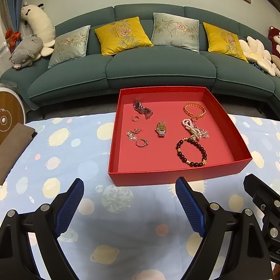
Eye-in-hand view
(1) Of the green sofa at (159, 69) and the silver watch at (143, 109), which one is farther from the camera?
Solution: The green sofa lies farther out.
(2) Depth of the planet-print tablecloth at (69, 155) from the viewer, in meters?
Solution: Maybe 0.255 m.
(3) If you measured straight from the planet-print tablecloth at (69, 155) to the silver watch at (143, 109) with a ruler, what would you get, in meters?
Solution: ~0.201 m
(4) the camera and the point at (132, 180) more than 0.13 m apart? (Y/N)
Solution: Y.
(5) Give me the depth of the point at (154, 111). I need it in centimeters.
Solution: Looks like 33.2 cm.
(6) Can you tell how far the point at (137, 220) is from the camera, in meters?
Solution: About 0.171 m.
